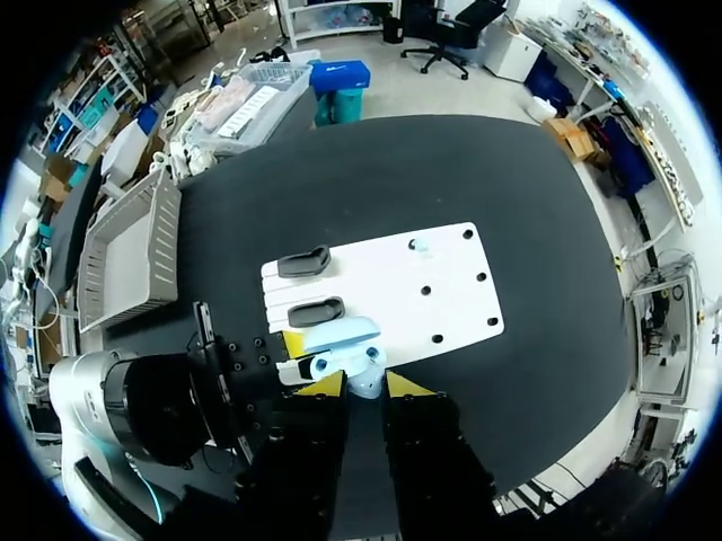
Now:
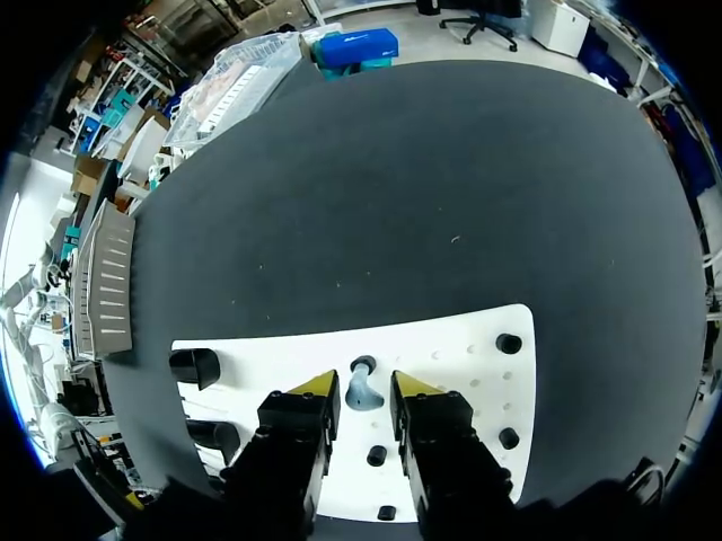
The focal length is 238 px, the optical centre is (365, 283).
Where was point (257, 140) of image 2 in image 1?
[325, 147]
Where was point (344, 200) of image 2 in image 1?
[389, 183]
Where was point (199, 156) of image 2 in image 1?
[266, 149]
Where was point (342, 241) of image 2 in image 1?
[391, 200]
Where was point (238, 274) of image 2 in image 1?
[329, 216]
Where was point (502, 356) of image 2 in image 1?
[466, 241]
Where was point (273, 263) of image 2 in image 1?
[354, 209]
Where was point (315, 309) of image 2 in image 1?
[382, 228]
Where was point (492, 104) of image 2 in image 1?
[451, 143]
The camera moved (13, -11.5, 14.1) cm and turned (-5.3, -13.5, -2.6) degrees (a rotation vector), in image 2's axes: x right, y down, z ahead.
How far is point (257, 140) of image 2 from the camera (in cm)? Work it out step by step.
In image 1: (325, 147)
Lens distortion: too large to triangulate
Estimated depth ≈ 18.7 cm
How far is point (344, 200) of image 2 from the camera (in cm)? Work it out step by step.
In image 1: (389, 183)
Lens distortion: small
With the camera's turn undone = (389, 183) rotated by (5.3, 13.5, 2.6) degrees = (456, 152)
Disparity in x = 456 - 344 = 112 px
Pixels from centre = 456 - 365 = 91 px
Depth = (focal length × move right - pixels from centre × move ahead) / disparity = (238 × 13 - 91 × 14.1) / 112 = (3094 - 1283.1) / 112 = 1810.9 / 112 = 16.2 cm
